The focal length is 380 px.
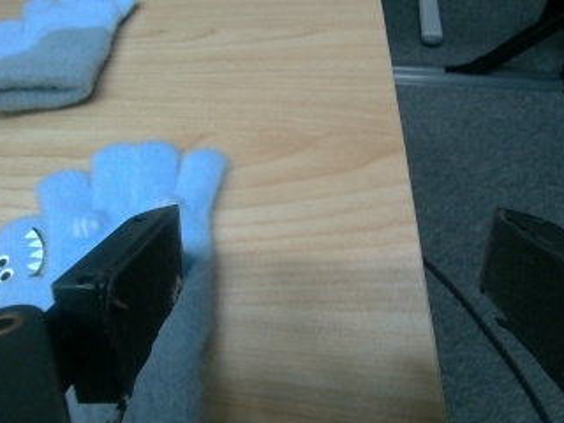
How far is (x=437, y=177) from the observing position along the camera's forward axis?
967 mm

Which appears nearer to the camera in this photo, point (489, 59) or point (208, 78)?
point (208, 78)

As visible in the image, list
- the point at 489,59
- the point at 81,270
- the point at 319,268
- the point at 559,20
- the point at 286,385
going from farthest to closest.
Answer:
1. the point at 489,59
2. the point at 559,20
3. the point at 319,268
4. the point at 286,385
5. the point at 81,270

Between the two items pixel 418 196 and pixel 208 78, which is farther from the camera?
pixel 418 196

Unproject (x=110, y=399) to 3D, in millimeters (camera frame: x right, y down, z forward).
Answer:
(-30, 33, 68)

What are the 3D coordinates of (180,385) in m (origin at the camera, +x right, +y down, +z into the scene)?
(-0.026, 0.045, 0.099)

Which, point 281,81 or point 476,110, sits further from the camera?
point 476,110

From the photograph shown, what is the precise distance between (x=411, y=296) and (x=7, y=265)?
0.462 feet

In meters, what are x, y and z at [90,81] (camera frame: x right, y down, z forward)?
(-0.097, -0.066, 0.196)

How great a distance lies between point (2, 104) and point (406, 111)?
1088 mm

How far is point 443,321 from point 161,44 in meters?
0.73

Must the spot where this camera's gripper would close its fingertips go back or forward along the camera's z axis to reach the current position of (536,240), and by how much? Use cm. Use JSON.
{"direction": "back", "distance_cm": 3.9}

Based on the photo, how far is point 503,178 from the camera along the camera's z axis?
0.95 meters

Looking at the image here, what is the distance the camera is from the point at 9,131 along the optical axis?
19.3 cm

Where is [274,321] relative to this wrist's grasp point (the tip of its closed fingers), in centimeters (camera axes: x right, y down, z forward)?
(-1.5, 3.0, 1.5)

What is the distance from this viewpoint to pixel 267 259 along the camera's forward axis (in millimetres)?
141

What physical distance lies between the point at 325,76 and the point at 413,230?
10.5 cm

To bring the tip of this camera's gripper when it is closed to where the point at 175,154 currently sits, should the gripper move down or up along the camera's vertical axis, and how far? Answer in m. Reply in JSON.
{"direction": "up", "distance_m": 0.031}

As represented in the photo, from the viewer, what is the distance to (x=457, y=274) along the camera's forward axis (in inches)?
31.70

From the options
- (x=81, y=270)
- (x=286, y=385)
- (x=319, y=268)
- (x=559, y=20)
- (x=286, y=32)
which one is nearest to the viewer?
(x=81, y=270)

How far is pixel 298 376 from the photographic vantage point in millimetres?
116

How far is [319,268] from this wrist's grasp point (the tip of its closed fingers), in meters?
0.03

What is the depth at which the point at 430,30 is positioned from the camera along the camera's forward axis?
1308mm

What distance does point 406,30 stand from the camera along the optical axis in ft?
4.53

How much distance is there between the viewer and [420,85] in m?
1.19

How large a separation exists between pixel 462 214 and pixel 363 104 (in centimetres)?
80.6

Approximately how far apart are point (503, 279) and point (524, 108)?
1269mm
